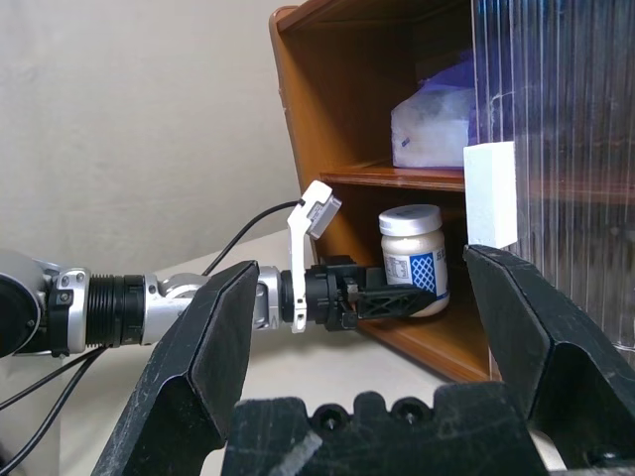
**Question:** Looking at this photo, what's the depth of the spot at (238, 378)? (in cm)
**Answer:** 9 cm.

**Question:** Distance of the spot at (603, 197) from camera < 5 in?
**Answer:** No.

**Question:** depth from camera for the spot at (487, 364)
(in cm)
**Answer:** 28 cm.

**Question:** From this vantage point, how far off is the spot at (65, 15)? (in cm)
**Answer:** 74 cm.

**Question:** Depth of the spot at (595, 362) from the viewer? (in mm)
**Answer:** 62 mm.

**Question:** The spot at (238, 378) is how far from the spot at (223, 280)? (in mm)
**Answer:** 23 mm.

